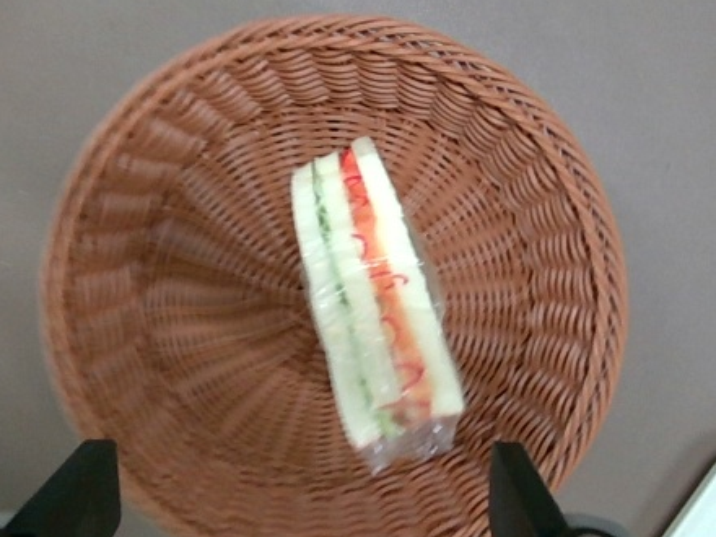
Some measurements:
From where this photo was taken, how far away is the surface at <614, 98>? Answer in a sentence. It's about 0.348 m away.
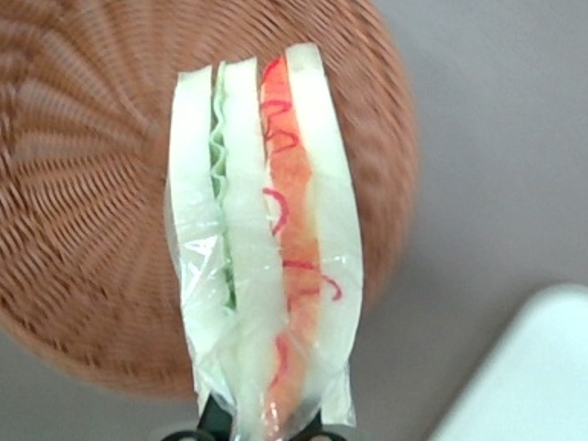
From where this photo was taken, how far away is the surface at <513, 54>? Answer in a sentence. It's about 0.352 m away.
